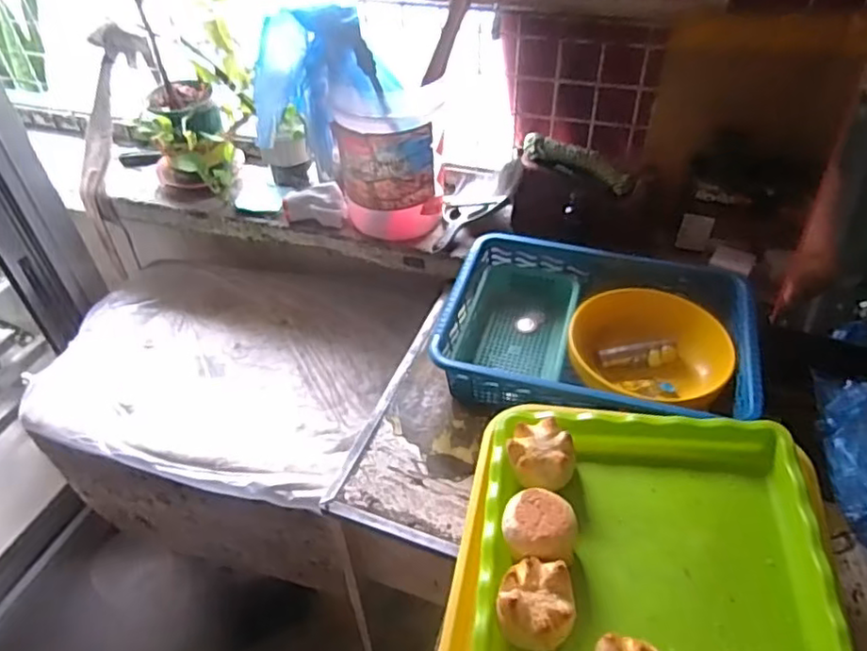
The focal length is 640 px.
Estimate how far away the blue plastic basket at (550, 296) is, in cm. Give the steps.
Edge pixels: (435, 321), (758, 336)
Physical size ≈ 40.0 cm
Size in the image = √((758 - 435)² + (336 - 321)²) = 323 px
Depth = focal length · physical size / size in the image = 640 · 40.0 / 323 = 79.3 cm
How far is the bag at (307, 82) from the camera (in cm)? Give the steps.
Edge pixels: (328, 4), (328, 180)
Physical size ≈ 22.6 cm
Size in the image = 180 - 4 = 176 px
Depth = focal length · physical size / size in the image = 640 · 22.6 / 176 = 82.2 cm
